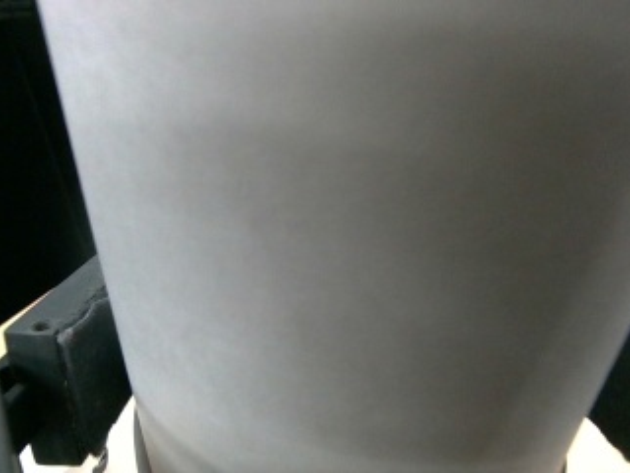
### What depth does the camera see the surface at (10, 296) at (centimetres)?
About 123.1 centimetres

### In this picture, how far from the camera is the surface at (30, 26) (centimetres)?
About 114.7 centimetres

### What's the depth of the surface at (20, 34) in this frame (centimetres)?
About 113.1 centimetres

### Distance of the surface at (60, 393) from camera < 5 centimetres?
No

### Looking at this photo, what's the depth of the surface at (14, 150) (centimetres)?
About 117.4 centimetres

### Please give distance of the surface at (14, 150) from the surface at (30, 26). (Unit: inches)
About 13.5 inches

